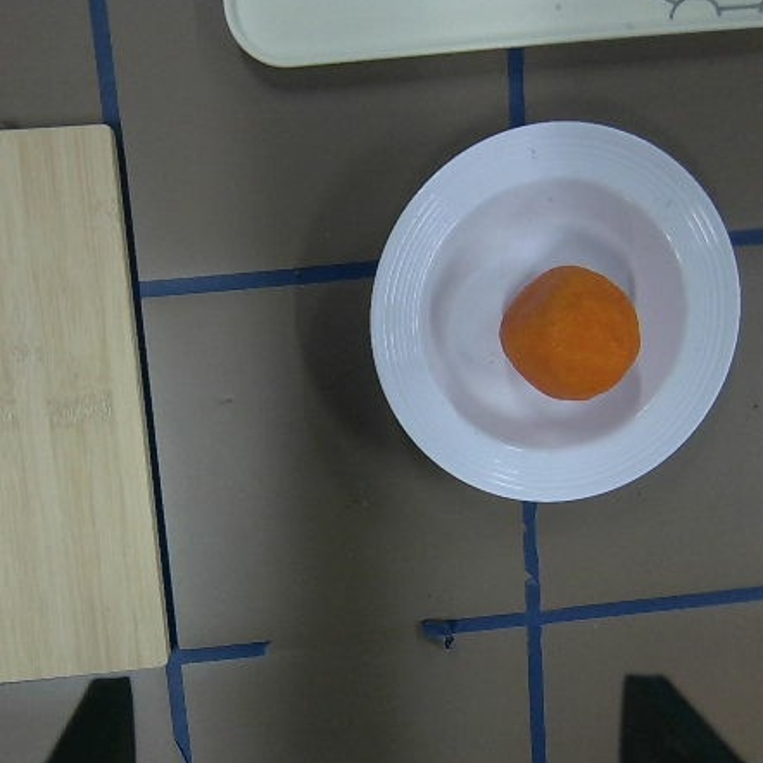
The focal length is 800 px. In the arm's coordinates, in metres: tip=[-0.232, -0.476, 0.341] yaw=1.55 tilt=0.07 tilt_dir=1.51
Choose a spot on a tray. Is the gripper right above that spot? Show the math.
Tray: pixel (287, 28)
Where the gripper would land: (295, 439)
Offset right in the image ≈ 0.002 m
Offset up in the image ≈ 0.242 m
Image right, in the arm's axes = (cos(yaw), sin(yaw)) = (cos(1.55), sin(1.55)) = (0.021, 1.000)
Image up, in the arm's axes = (-sin(yaw), cos(yaw)) = (-1.000, 0.021)
Move = offset right · image right + offset up · image up = 0.002 · (0.021, 1.000) + 0.242 · (-1.000, 0.021) = (-0.242, 0.007) m
Goal = tip + move = (-0.232, -0.476) + (-0.242, 0.007) = (-0.474, -0.469) m
Length of the move = √((-0.242)² + 0.007²) = 0.242 m
Lined up (within 0.02 m)? 0.242 ≥ 0.02, so no
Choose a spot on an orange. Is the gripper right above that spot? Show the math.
Orange: pixel (570, 334)
Where the gripper would land: (295, 439)
Offset right in the image ≈ 0.148 m
Offset up in the image ≈ 0.064 m
Image right, in the arm's axes = (cos(yaw), sin(yaw)) = (cos(1.55), sin(1.55)) = (0.021, 1.000)
Image up, in the arm's axes = (-sin(yaw), cos(yaw)) = (-1.000, 0.021)
Move = offset right · image right + offset up · image up = 0.148 · (0.021, 1.000) + 0.064 · (-1.000, 0.021) = (-0.061, 0.149) m
Goal = tip + move = (-0.232, -0.476) + (-0.061, 0.149) = (-0.293, -0.327) m
Length of the move = √((-0.061)² + 0.149²) = 0.161 m
Lined up (within 0.02 m)? 0.161 ≥ 0.02, so no
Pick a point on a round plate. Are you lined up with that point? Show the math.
Round plate: pixel (548, 195)
Where the gripper would land: (295, 439)
Offset right in the image ≈ 0.152 m
Offset up in the image ≈ 0.144 m
Image right, in the arm's axes = (cos(yaw), sin(yaw)) = (cos(1.55), sin(1.55)) = (0.021, 1.000)
Image up, in the arm's axes = (-sin(yaw), cos(yaw)) = (-1.000, 0.021)
Move = offset right · image right + offset up · image up = 0.152 · (0.021, 1.000) + 0.144 · (-1.000, 0.021) = (-0.141, 0.155) m
Goal = tip + move = (-0.232, -0.476) + (-0.141, 0.155) = (-0.373, -0.321) m
Length of the move = √((-0.141)² + 0.155²) = 0.210 m
Lined up (within 0.02 m)? 0.210 ≥ 0.02, so no
